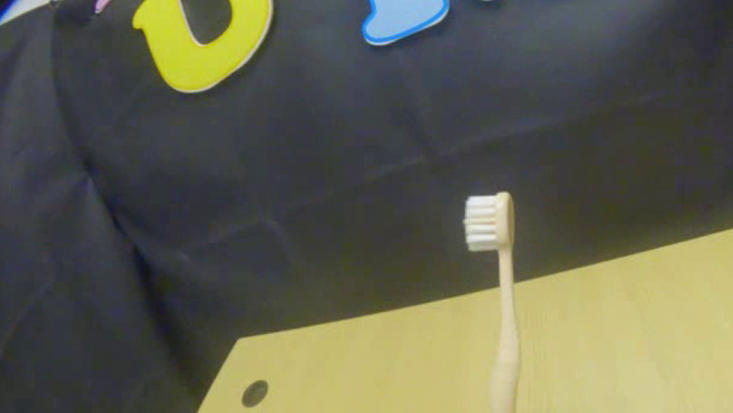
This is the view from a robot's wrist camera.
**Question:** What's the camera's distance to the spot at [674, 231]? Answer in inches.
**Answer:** It's about 16.4 in away.

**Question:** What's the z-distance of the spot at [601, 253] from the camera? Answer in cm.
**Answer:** The spot at [601, 253] sits about 47.3 cm away.

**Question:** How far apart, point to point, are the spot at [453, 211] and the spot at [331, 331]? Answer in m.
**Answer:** That's roughly 0.254 m.

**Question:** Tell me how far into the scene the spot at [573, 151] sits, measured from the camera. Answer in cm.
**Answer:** About 43.7 cm.

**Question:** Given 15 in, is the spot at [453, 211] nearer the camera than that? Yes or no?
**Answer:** no

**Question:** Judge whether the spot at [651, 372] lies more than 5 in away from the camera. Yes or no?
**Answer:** yes

